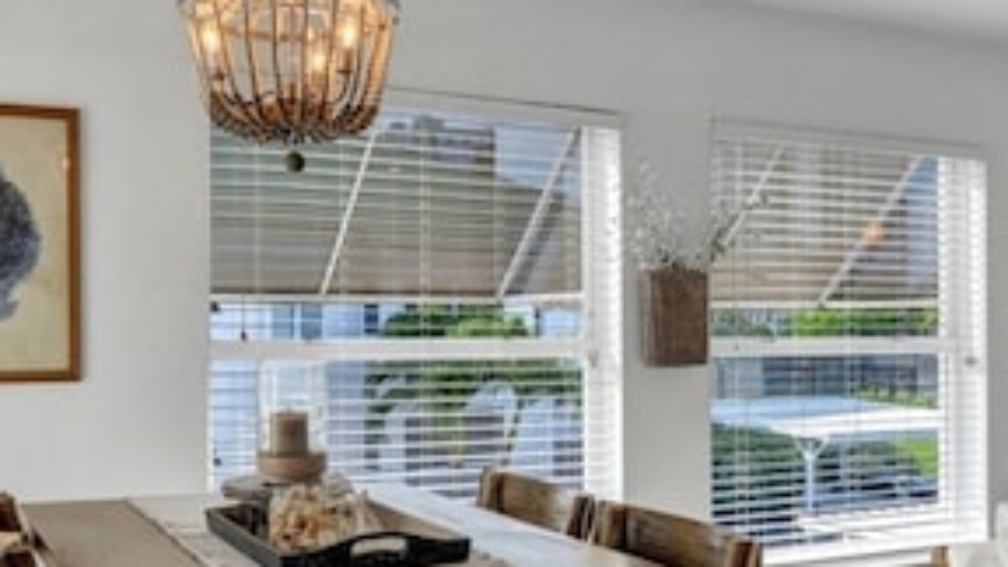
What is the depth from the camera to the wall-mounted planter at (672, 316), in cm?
396.5
